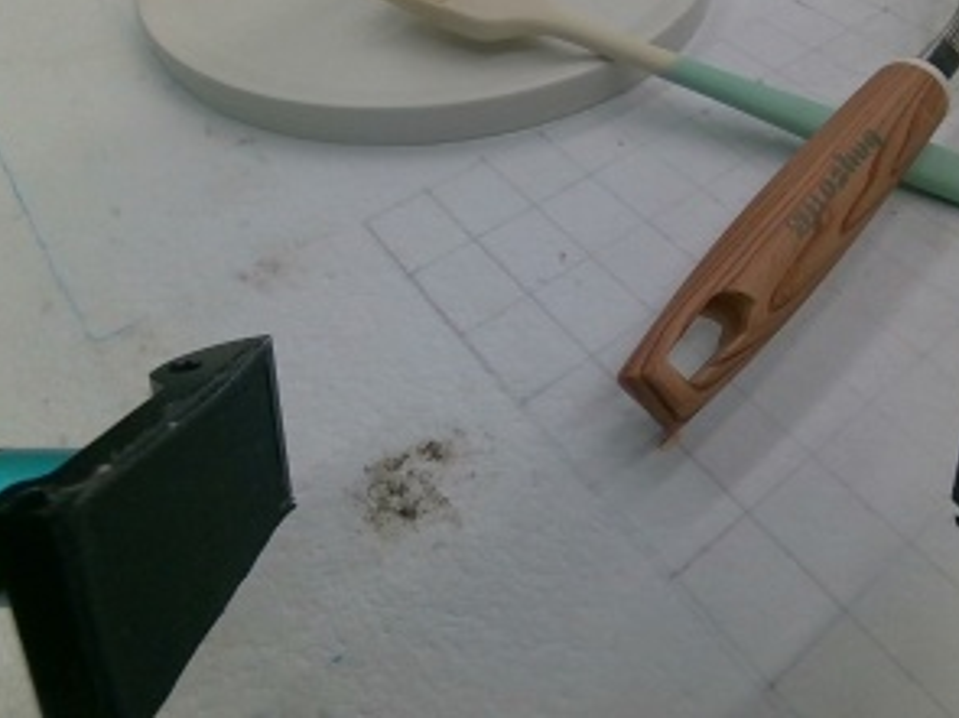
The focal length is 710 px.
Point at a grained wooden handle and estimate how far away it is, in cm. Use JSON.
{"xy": [752, 281], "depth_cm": 14.4}
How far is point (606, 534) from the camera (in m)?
0.14
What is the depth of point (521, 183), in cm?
19.8
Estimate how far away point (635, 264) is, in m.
0.18
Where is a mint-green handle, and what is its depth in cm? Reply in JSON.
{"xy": [947, 173], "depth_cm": 18.6}
